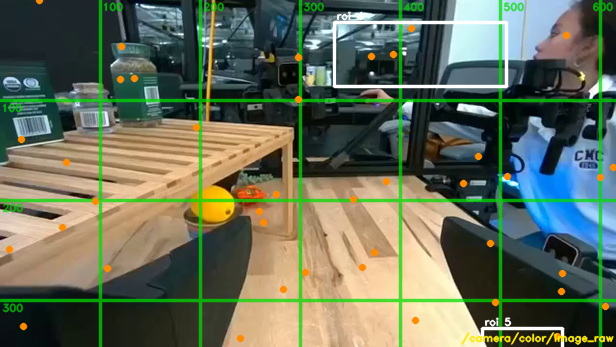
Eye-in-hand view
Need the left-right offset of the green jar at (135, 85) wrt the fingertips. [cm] left: 24.3
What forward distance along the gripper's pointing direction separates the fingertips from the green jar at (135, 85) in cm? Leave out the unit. 32.7
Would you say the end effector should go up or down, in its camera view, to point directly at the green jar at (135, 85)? up
